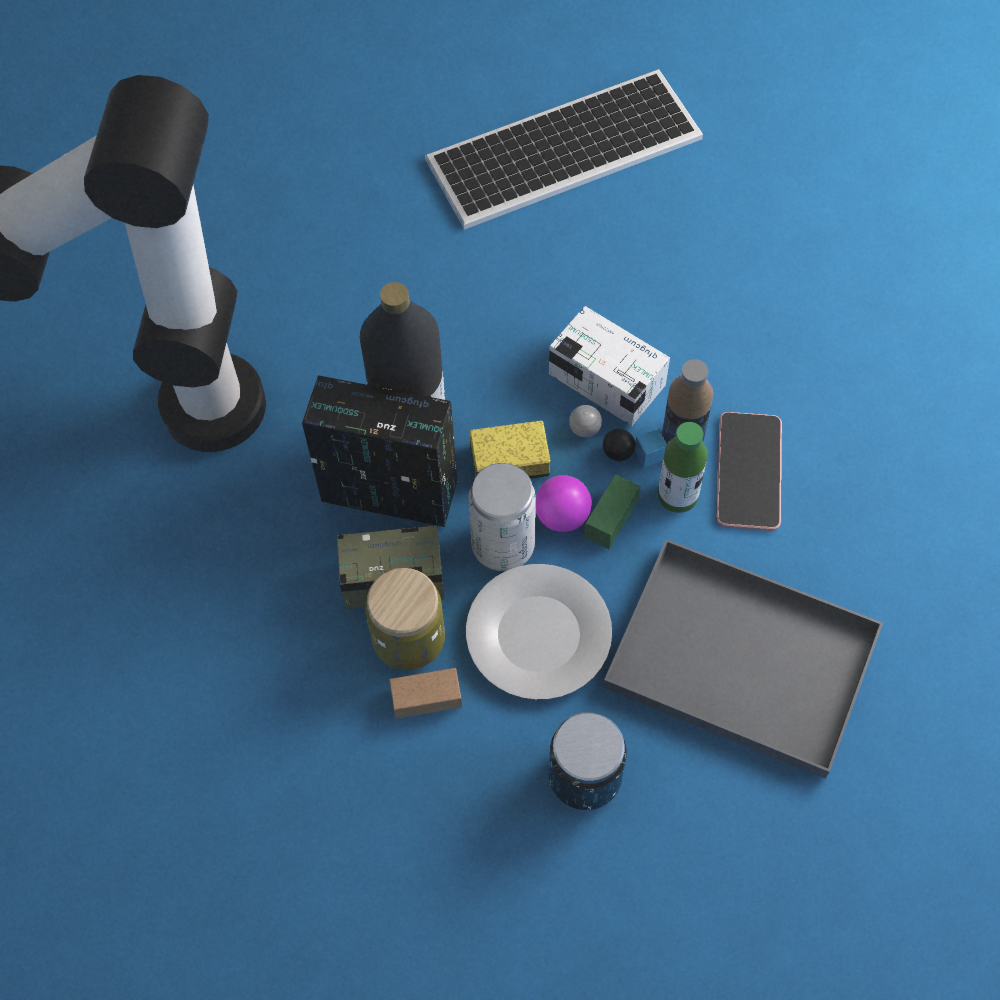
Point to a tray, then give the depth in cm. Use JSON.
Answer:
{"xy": [744, 657], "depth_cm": 176.7}

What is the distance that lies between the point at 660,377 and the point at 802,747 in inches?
19.00

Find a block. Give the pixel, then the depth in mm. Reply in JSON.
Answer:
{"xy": [612, 511], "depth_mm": 1816}

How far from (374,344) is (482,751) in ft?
1.531

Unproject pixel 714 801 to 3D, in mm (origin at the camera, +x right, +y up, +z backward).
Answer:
(235, -331, -1693)

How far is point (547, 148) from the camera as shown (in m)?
2.098

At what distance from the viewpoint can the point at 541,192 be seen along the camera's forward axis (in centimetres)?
206.5

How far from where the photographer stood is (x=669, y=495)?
182.7cm

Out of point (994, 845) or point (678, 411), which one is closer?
point (994, 845)

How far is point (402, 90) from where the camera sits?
7.114 feet

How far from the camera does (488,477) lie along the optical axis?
1723mm

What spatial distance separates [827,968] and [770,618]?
1.296ft

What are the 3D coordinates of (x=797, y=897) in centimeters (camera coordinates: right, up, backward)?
(31.7, -42.3, -164.4)

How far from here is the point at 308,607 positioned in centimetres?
180.6

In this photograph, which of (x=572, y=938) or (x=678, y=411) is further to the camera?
(x=678, y=411)

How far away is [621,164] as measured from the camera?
208.7cm

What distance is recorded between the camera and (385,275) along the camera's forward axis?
202.3 centimetres

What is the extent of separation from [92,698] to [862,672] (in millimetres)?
872

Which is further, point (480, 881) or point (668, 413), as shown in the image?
point (668, 413)
